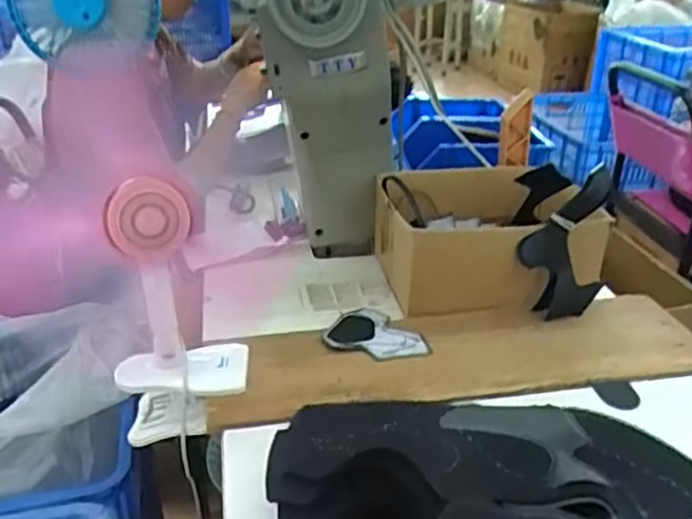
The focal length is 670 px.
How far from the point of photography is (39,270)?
1.354 meters

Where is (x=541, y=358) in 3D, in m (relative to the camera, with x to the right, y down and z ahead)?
(0.218, 0.111, 0.742)

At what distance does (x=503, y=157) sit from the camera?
1033 millimetres

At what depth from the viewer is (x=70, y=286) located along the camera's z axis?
4.451 ft

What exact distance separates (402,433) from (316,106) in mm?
493

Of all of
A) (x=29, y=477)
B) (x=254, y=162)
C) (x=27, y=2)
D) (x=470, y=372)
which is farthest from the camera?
(x=254, y=162)

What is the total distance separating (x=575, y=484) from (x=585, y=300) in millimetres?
383

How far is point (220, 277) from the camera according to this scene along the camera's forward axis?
96.8cm

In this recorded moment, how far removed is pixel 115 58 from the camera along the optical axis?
94.7 cm

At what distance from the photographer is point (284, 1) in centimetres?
85.1

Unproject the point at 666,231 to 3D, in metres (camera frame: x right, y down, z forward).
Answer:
(0.894, -0.078, 1.856)

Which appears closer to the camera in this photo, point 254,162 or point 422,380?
point 422,380

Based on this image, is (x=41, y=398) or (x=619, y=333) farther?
(x=41, y=398)

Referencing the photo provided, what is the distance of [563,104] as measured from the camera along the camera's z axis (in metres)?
2.634

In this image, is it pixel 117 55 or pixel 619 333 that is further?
pixel 117 55

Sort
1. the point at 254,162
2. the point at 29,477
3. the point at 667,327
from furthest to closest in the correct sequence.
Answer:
the point at 254,162 → the point at 29,477 → the point at 667,327

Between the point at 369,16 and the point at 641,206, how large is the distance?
1.408 m

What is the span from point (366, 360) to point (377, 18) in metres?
0.432

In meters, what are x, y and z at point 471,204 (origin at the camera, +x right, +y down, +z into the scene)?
(0.195, -0.085, 1.036)

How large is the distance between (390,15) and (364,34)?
8.7 centimetres

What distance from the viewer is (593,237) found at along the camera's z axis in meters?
0.795

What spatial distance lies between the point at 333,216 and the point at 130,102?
383 mm

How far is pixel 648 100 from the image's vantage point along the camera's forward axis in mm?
2082
